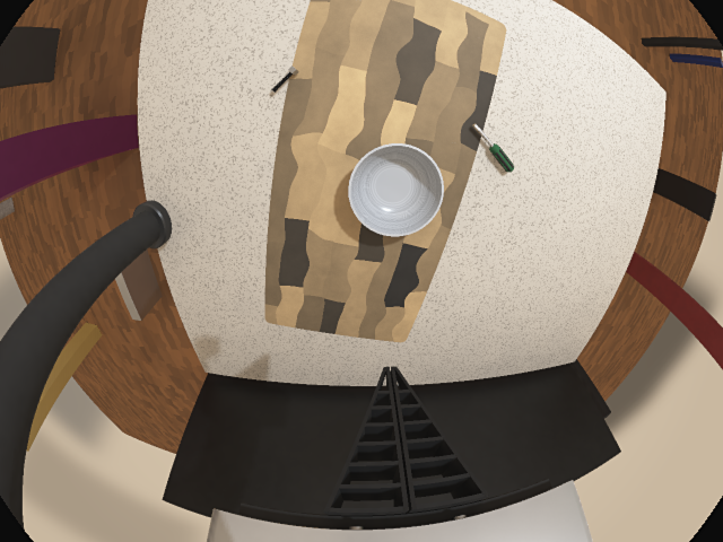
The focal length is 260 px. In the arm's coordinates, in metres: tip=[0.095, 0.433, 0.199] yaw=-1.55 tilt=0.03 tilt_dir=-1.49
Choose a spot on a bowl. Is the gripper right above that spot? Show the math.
Bowl: pixel (395, 190)
Where the gripper would land: (364, 208)
Offset right in the image ≈ 0.047 m
Offset up in the image ≈ 0.024 m
Image right, in the arm's axes = (cos(yaw), sin(yaw)) = (cos(-1.55), sin(-1.55)) = (0.021, -1.000)
Image up, in the arm's axes = (-sin(yaw), cos(yaw)) = (1.000, 0.021)
Move = offset right × image right + offset up × image up = 0.047 × (0.021, -1.000) + 0.024 × (1.000, 0.021) = (0.025, -0.046) m
Target = tip + move = (0.095, 0.433) + (0.025, -0.046) = (0.120, 0.387) m
Distance to move = √(0.025² + (-0.046)²) = 0.052 m
Lined up (within 0.02 m)? 0.052 ≥ 0.02, so no
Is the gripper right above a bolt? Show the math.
Bolt: pixel (286, 77)
Where the gripper would land: (364, 208)
Offset right in the image ≈ -0.106 m
Offset up in the image ≈ 0.195 m
Image right, in the arm's axes = (cos(yaw), sin(yaw)) = (cos(-1.55), sin(-1.55)) = (0.021, -1.000)
Image up, in the arm's axes = (-sin(yaw), cos(yaw)) = (1.000, 0.021)
Move = offset right × image right + offset up × image up = -0.106 × (0.021, -1.000) + 0.195 × (1.000, 0.021) = (0.193, 0.110) m
Target = tip + move = (0.095, 0.433) + (0.193, 0.110) = (0.288, 0.543) m
Distance to move = √(0.193² + 0.110²) = 0.222 m
Lined up (within 0.02 m)? 0.222 ≥ 0.02, so no
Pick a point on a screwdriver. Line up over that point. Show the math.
Screwdriver: pixel (497, 151)
Where the gripper would land: (364, 208)
Offset right in the image ≈ 0.200 m
Offset up in the image ≈ 0.097 m
Image right, in the arm's axes = (cos(yaw), sin(yaw)) = (cos(-1.55), sin(-1.55)) = (0.021, -1.000)
Image up, in the arm's axes = (-sin(yaw), cos(yaw)) = (1.000, 0.021)
Move = offset right × image right + offset up × image up = 0.200 × (0.021, -1.000) + 0.097 × (1.000, 0.021) = (0.101, -0.198) m
Target = tip + move = (0.095, 0.433) + (0.101, -0.198) = (0.196, 0.235) m
Distance to move = √(0.101² + (-0.198)²) = 0.222 m
Lined up before the move (within 0.02 m)? 0.222 ≥ 0.02, so no
